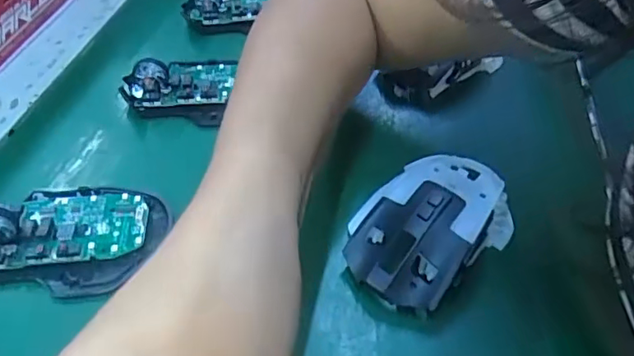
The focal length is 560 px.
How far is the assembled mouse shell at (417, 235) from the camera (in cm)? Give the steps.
Edge pixels: (359, 283), (489, 167)
Real size: about 9.6 cm
Size in pixels = sqrt((489 - 359)^2 + (283 - 167)^2) = 174 px
Distance = focal length * real size / size in pixels = 560 * 9.6 / 174 = 30.9 cm
